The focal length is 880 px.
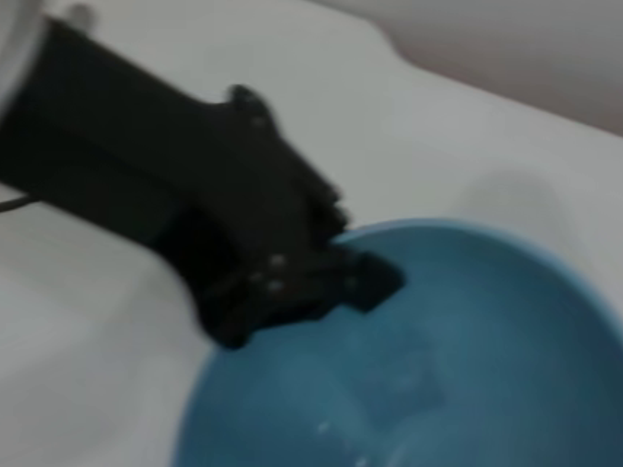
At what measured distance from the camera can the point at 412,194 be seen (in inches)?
18.60

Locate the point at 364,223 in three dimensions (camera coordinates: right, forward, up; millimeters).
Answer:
(28, 466, 5)

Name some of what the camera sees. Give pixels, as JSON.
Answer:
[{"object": "bowl", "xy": [505, 367]}]

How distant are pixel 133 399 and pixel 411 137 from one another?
21.0cm

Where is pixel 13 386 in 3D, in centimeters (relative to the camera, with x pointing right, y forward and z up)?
(-14.9, 44.0, -7.6)

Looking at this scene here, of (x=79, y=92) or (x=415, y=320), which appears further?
(x=415, y=320)

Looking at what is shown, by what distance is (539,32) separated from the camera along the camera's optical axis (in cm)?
49.3

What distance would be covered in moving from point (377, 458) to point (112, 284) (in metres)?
0.185

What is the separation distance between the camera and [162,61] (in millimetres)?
592

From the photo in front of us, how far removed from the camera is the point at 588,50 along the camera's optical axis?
0.479m

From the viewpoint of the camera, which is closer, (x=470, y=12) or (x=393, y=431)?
(x=393, y=431)

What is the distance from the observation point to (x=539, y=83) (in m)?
0.520

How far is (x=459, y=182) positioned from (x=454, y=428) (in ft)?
0.517

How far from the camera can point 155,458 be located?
0.399 m

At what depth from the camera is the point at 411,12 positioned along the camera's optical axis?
21.67 inches

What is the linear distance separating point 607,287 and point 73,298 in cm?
27.0

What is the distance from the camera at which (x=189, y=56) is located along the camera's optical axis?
59.1cm

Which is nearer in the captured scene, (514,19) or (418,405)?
(418,405)
